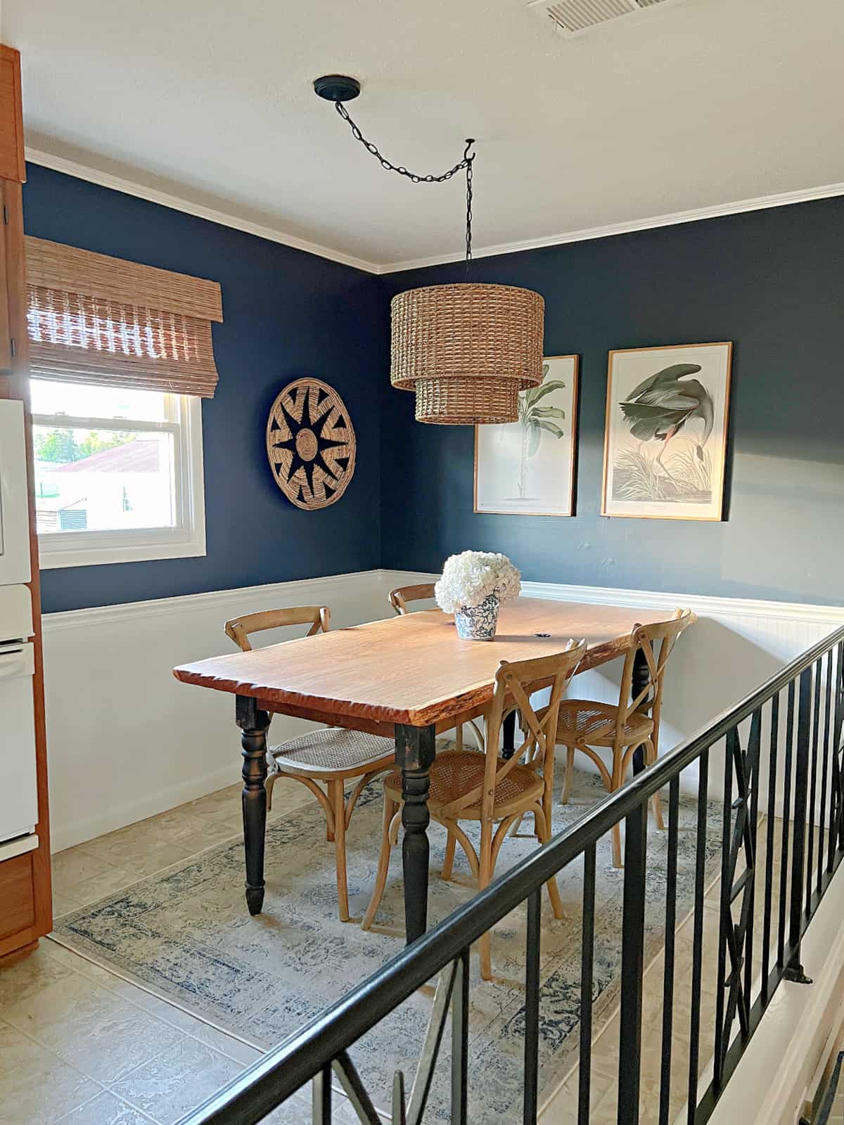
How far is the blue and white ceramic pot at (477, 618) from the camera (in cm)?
320.5
